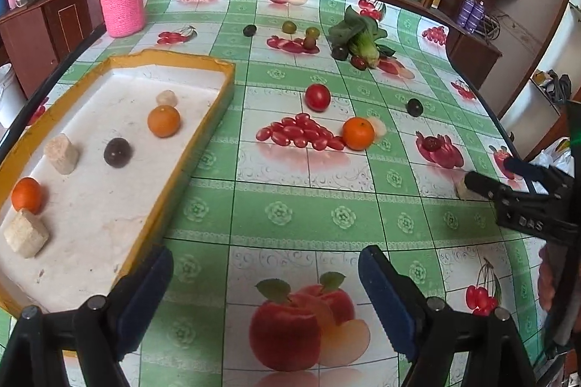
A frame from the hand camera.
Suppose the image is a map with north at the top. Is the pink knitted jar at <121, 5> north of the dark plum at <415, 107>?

yes

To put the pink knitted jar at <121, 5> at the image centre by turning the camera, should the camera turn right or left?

left

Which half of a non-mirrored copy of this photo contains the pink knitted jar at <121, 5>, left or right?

left

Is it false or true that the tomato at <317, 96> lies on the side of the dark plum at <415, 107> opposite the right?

true

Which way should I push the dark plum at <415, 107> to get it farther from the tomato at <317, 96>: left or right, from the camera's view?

right

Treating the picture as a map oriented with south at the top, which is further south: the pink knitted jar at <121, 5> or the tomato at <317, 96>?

the pink knitted jar

